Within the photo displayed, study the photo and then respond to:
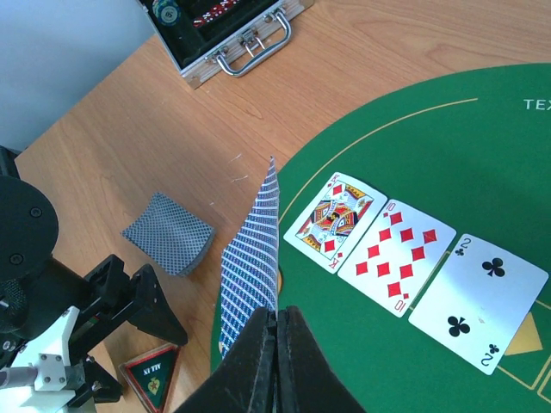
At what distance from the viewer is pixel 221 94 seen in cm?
44.8

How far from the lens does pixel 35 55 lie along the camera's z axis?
0.55 metres

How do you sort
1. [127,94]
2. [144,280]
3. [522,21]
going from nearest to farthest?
[144,280], [522,21], [127,94]

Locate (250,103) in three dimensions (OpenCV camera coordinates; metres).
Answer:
(-0.031, -0.127, 0.421)

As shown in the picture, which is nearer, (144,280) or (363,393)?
(363,393)

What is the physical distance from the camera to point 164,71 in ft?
1.70

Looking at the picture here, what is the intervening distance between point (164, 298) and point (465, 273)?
257 mm

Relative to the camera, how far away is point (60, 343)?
0.708 feet

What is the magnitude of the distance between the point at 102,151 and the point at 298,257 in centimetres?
35.0

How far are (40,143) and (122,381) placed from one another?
0.44m

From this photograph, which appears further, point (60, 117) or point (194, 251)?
point (60, 117)

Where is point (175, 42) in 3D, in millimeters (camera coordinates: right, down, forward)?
(-152, -246, 507)

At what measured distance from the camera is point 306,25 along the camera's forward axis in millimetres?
446

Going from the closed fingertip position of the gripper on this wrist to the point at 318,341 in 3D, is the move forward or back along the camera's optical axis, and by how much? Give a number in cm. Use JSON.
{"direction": "forward", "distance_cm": 17.9}

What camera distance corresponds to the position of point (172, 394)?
0.989 feet

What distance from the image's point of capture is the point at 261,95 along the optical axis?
0.42 metres

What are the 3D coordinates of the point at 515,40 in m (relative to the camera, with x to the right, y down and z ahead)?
(0.236, -0.162, 0.327)

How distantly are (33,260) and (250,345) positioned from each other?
174 millimetres

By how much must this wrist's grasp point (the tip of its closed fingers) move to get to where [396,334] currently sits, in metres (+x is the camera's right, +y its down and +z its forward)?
(0.092, 0.067, 0.161)

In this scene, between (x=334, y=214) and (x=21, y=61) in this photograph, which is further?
(x=21, y=61)

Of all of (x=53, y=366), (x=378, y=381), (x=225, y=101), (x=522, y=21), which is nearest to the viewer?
(x=53, y=366)

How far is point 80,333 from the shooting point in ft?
0.79

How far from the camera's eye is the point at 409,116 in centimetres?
33.2

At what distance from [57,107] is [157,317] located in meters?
0.54

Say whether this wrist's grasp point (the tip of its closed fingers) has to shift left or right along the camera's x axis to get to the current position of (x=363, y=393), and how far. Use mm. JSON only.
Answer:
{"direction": "right", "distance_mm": 64}

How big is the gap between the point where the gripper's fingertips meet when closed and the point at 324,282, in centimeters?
20.5
